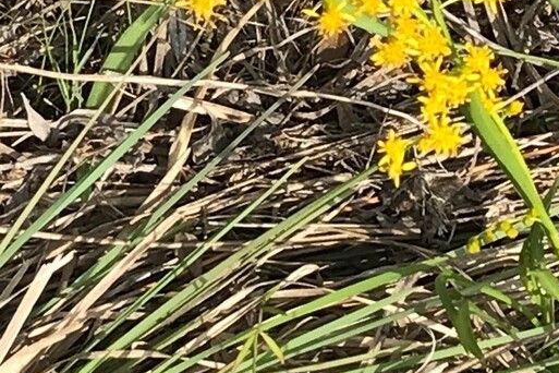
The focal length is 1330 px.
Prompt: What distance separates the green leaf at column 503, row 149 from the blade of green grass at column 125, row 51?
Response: That's roughly 11.3 centimeters.

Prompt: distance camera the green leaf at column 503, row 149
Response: The depth is 27.0 centimeters.

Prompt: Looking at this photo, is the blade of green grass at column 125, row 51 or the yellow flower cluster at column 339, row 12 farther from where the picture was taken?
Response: Probably the blade of green grass.

